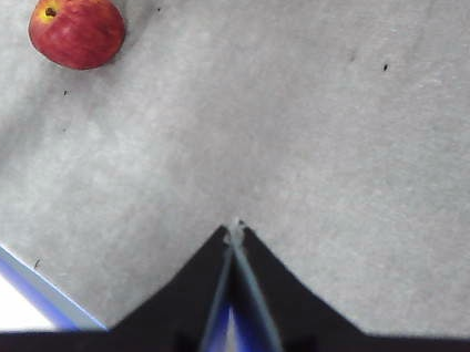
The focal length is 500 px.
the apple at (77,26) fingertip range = 32.8 centimetres
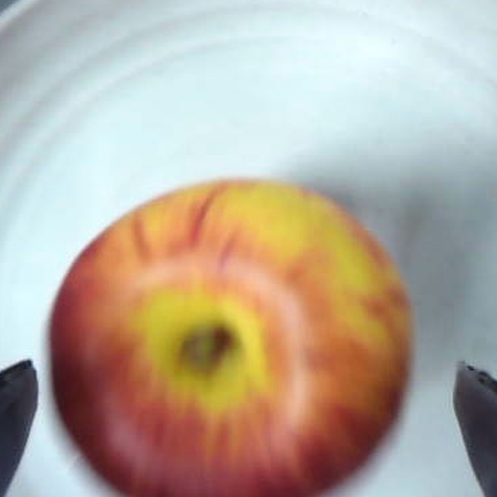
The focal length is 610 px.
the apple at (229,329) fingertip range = 4.2 centimetres
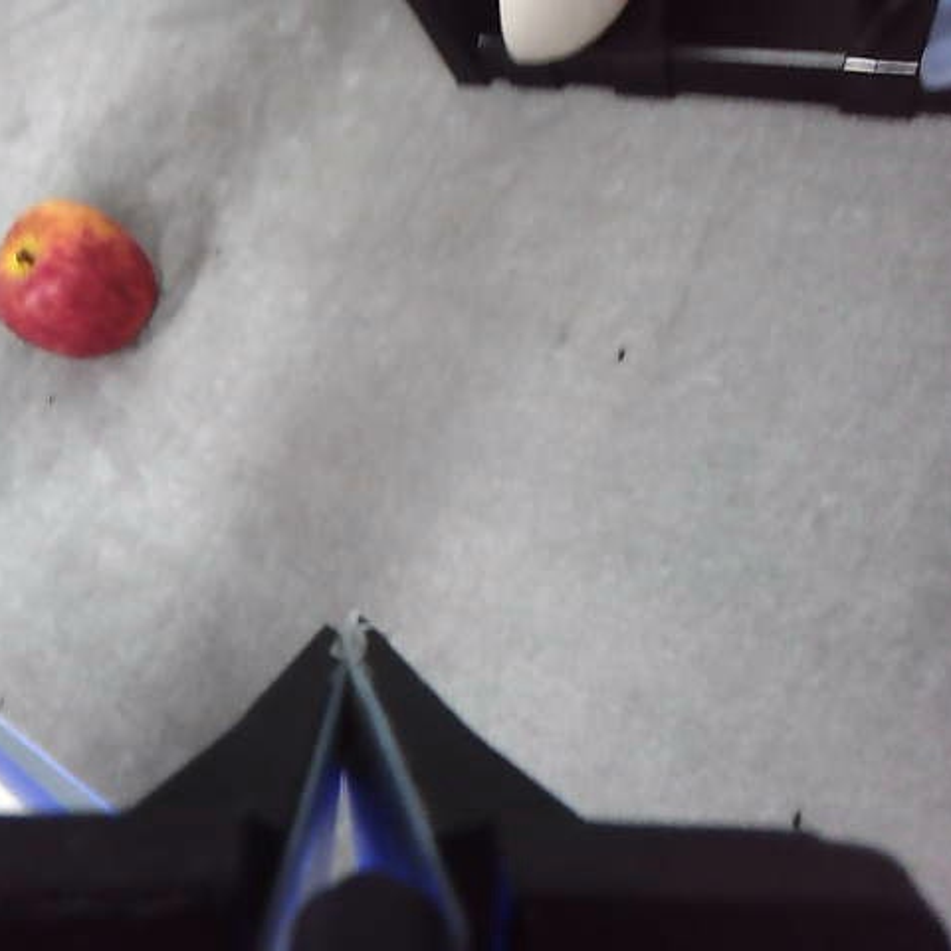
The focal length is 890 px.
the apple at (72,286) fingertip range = 32.7 centimetres
